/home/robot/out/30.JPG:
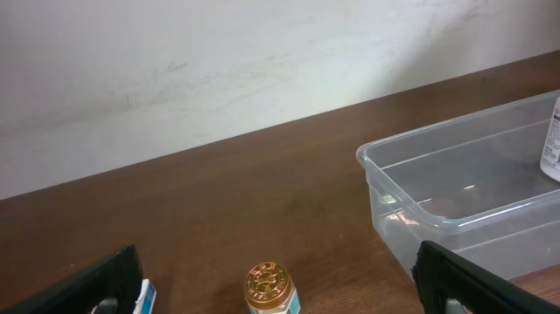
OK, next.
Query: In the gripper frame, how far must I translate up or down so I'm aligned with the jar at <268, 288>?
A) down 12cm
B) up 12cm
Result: A)
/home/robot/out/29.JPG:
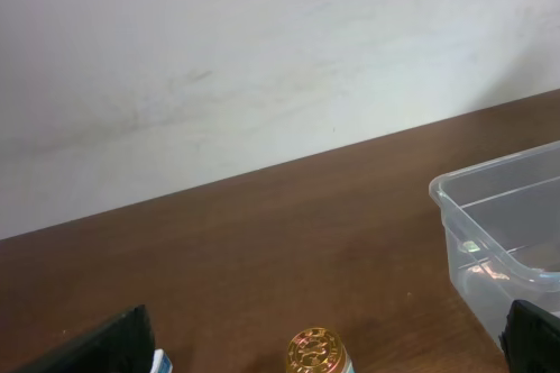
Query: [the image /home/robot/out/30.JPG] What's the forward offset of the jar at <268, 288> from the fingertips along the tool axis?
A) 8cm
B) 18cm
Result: A)
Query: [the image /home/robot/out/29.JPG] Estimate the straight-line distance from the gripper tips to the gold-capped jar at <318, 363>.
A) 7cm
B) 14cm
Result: B)
